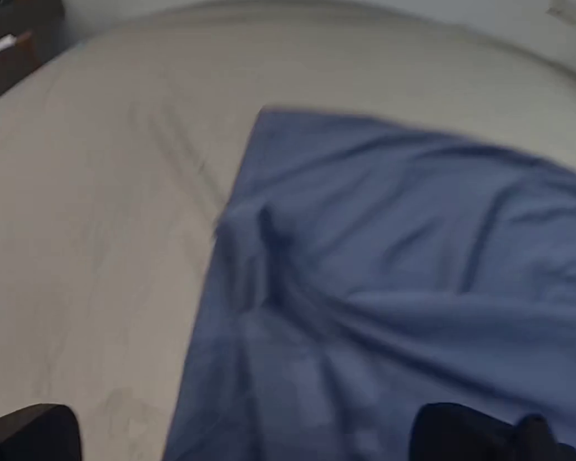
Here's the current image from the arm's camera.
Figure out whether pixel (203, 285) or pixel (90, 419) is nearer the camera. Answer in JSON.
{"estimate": "pixel (90, 419)"}
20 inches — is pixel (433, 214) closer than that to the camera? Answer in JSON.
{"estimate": true}
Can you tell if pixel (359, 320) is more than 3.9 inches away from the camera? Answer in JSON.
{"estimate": true}
